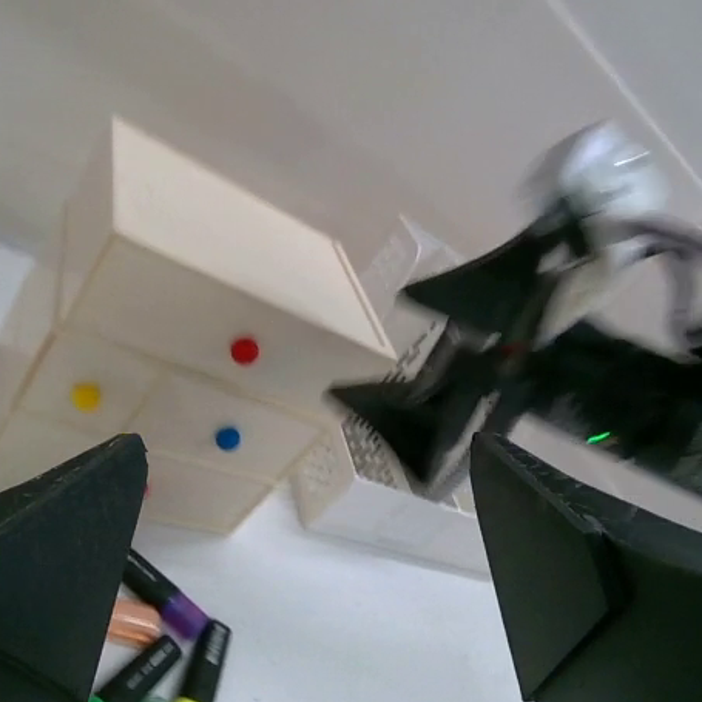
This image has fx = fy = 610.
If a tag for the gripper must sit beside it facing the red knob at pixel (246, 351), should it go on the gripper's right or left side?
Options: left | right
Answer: left
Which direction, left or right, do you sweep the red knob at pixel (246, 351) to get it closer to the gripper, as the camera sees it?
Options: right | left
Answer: right
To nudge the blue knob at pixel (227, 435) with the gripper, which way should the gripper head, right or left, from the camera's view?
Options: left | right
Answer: left
